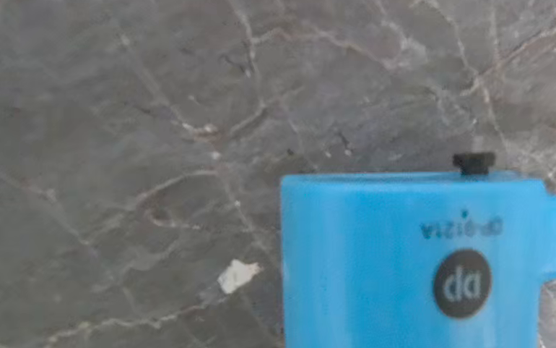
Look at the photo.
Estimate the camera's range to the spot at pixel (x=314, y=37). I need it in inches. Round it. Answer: About 3 in.
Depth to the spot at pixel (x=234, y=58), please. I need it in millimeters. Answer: Approximately 77 mm.
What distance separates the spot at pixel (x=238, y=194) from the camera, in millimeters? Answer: It's about 79 mm away.
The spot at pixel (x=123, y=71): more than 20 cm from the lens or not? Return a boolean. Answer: False
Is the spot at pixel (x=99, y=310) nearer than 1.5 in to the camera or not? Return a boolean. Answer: False
